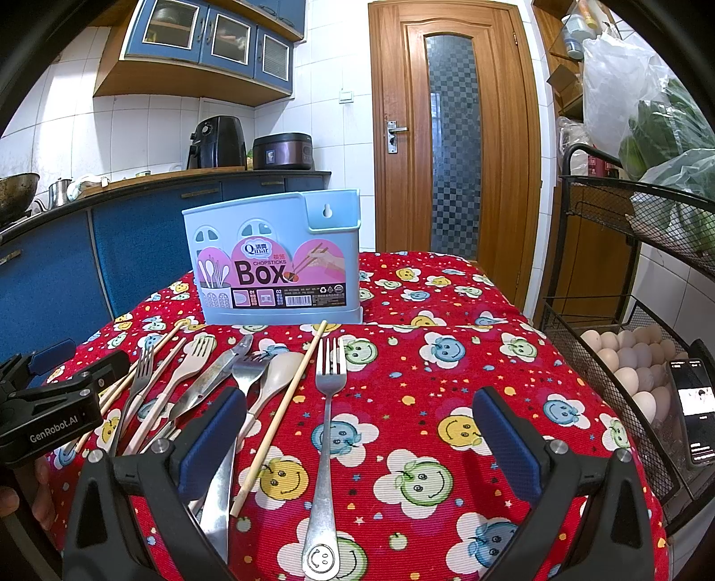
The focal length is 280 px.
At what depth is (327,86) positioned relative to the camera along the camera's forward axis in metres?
1.158

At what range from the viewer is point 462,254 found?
1.348m

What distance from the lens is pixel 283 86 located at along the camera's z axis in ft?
3.697

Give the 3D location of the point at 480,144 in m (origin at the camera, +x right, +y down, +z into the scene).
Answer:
(0.599, -0.817, 1.073)

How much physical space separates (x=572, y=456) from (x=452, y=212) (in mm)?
1397

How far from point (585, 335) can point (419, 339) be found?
0.255 metres

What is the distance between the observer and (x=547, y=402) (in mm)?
149

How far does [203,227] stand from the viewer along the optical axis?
0.788 ft

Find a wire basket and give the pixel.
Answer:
[576,331]

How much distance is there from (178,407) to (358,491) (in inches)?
5.41

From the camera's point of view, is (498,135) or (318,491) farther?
(498,135)

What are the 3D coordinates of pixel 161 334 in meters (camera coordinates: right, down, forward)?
(-0.227, 0.028, 0.257)

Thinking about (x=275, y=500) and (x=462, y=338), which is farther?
(x=462, y=338)

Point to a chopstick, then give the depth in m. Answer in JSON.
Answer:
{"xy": [286, 402], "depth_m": 0.170}

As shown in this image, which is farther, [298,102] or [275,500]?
[298,102]

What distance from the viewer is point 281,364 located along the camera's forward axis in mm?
205

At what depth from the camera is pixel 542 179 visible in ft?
3.352

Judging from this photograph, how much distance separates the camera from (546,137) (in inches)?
35.89

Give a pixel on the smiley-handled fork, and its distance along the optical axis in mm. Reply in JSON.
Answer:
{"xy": [328, 429], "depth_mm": 154}

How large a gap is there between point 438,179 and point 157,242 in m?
1.236

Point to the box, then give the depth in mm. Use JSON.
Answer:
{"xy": [277, 264], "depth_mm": 249}
